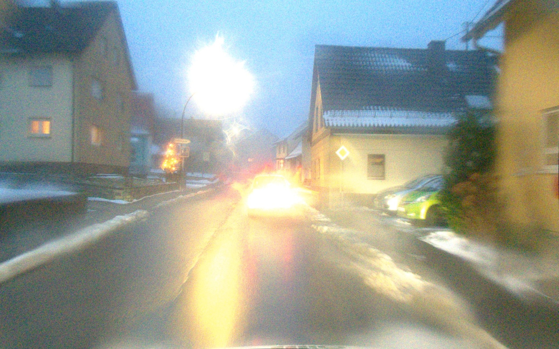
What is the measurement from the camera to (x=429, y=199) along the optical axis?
43.7 feet

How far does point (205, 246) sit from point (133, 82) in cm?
2773

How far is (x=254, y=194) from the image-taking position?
16054mm

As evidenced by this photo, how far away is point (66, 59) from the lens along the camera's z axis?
2537 centimetres

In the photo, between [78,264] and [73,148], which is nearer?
[78,264]

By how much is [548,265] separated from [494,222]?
7.05ft

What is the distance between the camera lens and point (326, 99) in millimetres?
19845

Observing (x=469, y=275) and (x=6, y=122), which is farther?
(x=6, y=122)

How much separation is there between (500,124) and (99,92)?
24609 mm

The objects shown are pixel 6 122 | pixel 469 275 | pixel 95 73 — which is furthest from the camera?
pixel 95 73

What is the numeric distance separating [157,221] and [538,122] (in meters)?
11.0

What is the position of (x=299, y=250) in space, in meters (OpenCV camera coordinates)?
(0.30, 1.46, 9.15)

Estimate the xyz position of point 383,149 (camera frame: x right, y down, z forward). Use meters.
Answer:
(4.06, -0.86, 19.14)

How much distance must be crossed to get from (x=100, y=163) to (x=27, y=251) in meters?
21.7

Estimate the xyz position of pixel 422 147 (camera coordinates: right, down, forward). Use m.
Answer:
(5.64, -0.93, 19.19)

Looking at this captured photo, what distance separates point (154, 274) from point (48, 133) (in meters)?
21.6

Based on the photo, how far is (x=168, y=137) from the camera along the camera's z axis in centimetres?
3428

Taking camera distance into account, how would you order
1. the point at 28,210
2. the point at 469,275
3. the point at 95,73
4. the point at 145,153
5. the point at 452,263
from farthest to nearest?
1. the point at 145,153
2. the point at 95,73
3. the point at 28,210
4. the point at 452,263
5. the point at 469,275

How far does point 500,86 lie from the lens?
410 inches

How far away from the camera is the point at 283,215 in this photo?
15963 millimetres

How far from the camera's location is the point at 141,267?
7.55m

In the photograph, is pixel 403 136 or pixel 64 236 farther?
pixel 403 136

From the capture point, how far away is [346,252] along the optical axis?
9051mm
